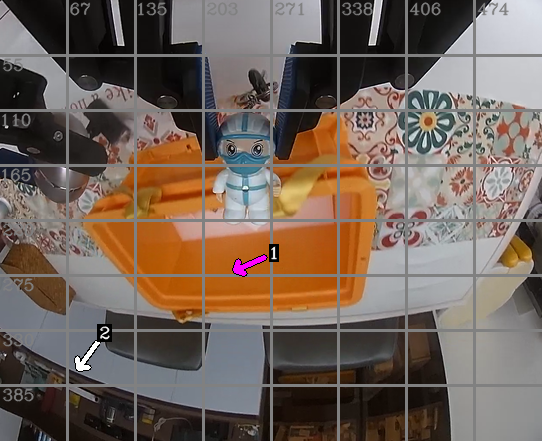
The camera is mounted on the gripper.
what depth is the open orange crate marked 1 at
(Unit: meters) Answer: The camera is 0.372 metres from the open orange crate marked 1.
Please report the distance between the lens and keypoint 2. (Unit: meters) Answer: About 1.003 metres.
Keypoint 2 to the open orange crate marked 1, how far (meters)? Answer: Looks like 1.393 metres.
